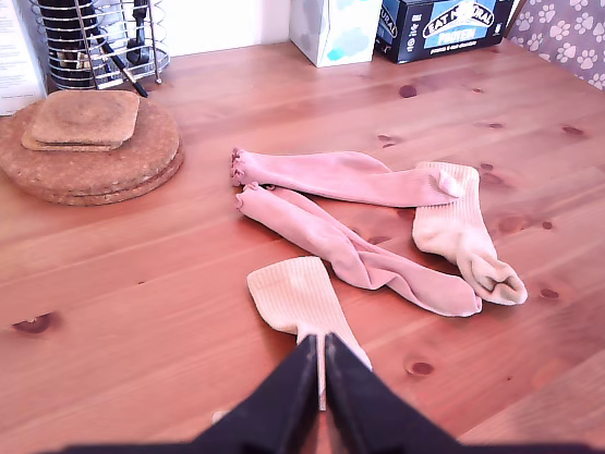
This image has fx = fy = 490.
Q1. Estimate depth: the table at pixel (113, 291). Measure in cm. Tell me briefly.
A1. 41.7 cm.

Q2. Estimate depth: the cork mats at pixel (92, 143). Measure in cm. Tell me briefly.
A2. 49.6 cm.

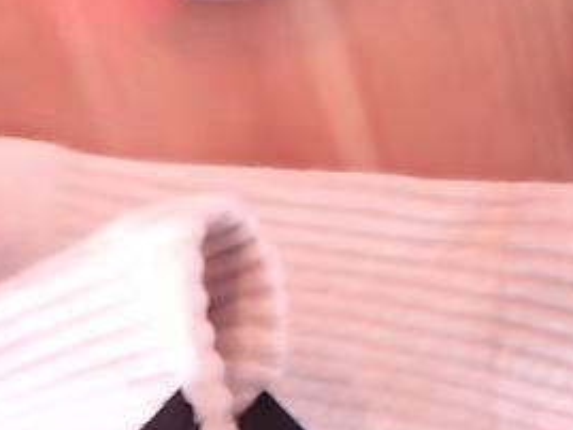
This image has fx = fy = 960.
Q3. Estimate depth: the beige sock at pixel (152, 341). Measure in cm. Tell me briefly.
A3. 14.3 cm.

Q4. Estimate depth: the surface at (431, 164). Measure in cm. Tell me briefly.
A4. 16.7 cm.

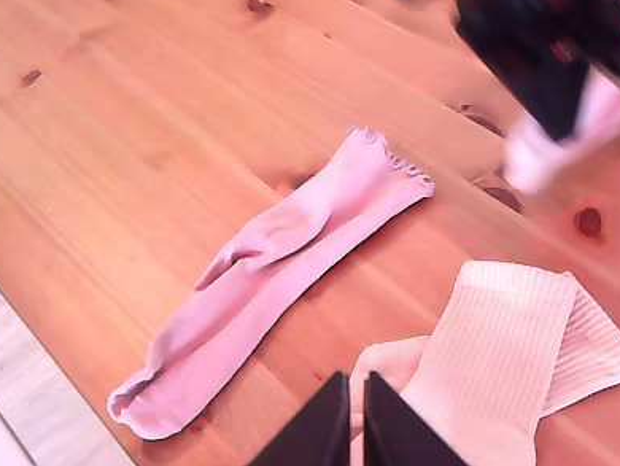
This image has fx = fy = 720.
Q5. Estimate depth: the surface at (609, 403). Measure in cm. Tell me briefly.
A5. 37.4 cm.

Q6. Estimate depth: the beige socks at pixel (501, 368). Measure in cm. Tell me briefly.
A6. 38.2 cm.

